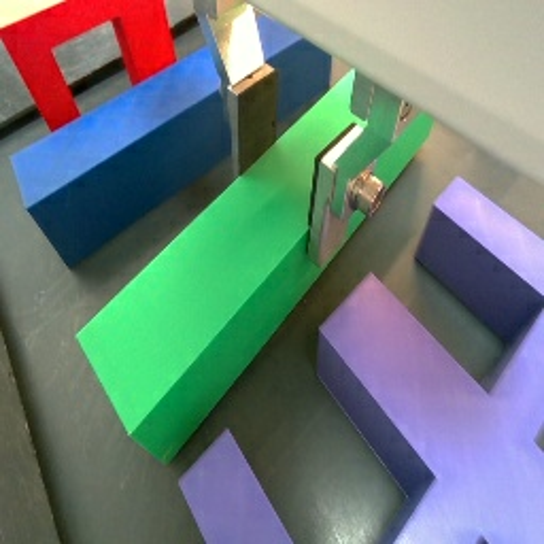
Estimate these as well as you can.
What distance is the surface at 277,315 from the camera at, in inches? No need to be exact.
approx. 7 in
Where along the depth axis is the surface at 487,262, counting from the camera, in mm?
approx. 141 mm
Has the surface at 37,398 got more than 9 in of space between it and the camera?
no
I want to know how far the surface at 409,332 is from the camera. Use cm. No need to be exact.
approx. 12 cm
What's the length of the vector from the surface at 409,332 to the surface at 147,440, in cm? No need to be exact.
approx. 10 cm
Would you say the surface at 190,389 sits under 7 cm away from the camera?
no
